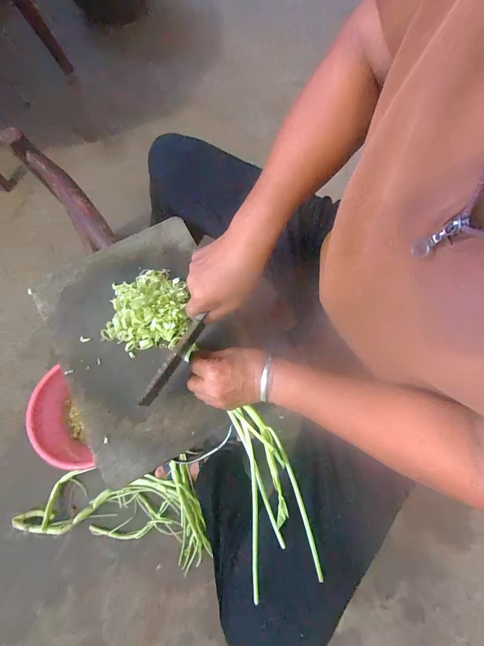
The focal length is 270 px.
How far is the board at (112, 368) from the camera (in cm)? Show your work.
Endpoints: (105, 249), (184, 453)
Physical span: about 34.7 cm
Span in pixels = sqrt((184 - 105)^2 + (453 - 249)^2) = 219 px
Distance = focal length * physical span / span in pixels = 270 * 34.7 / 219 = 42.8 cm
